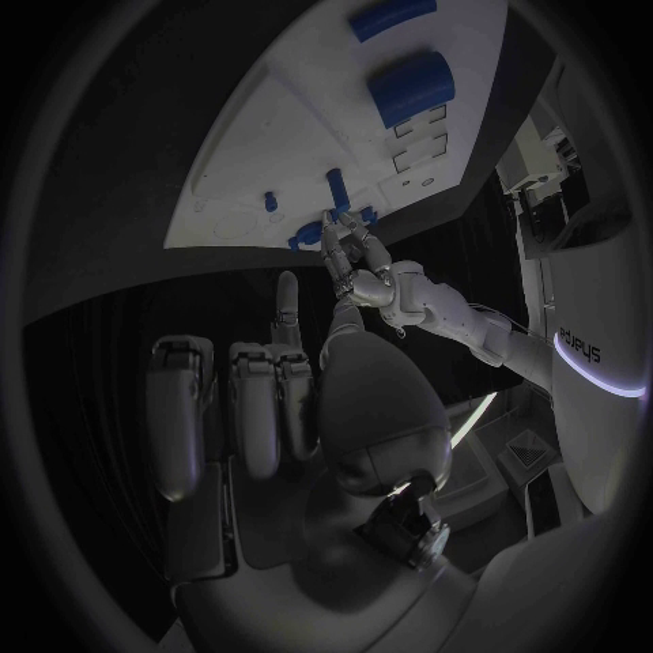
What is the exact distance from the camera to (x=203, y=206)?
0.157 m

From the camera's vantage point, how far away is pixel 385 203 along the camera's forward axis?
0.311 metres

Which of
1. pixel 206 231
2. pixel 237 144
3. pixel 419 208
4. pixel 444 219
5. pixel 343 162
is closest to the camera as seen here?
pixel 237 144

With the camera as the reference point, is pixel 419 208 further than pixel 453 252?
No

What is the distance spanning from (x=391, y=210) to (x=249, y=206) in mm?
296

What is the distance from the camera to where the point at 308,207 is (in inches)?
9.49

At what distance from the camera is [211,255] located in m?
0.275

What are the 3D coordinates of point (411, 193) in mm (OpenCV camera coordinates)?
(170, -203, 291)

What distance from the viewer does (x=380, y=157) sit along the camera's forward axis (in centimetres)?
18.1

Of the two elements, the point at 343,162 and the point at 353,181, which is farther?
the point at 353,181

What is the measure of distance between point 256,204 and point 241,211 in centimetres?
3.4

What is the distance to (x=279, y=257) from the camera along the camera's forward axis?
0.441 meters

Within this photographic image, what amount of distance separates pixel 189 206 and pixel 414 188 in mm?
339

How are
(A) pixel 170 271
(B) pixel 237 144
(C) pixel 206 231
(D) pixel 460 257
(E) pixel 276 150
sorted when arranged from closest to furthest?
(B) pixel 237 144
(E) pixel 276 150
(C) pixel 206 231
(A) pixel 170 271
(D) pixel 460 257

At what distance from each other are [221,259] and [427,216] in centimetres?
58.0

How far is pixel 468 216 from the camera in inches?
39.19

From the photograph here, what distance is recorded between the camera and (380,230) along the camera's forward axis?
19.37 inches

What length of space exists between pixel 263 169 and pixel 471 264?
1497 millimetres

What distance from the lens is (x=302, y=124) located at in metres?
0.104

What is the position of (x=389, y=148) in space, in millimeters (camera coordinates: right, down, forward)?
(73, -155, 156)

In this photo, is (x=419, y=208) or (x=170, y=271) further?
(x=419, y=208)

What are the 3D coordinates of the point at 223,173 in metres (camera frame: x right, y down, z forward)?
(-0.080, -0.100, 0.117)

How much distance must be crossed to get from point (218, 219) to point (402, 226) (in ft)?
1.710
